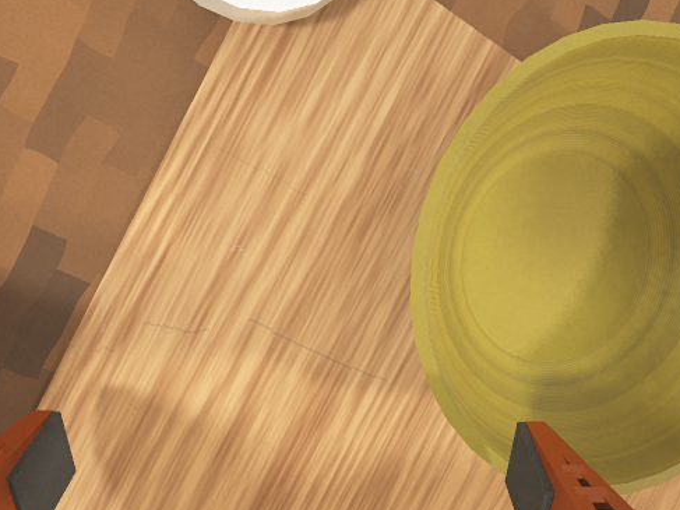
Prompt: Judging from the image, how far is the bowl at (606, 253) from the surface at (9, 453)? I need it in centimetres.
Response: 15.4

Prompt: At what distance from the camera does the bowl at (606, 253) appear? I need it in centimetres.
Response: 16.0

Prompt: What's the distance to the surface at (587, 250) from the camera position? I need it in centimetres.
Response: 15.8

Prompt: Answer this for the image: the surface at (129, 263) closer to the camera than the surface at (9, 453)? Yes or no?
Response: No

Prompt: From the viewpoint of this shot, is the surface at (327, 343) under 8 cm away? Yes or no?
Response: No

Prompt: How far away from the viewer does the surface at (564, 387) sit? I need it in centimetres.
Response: 15.6

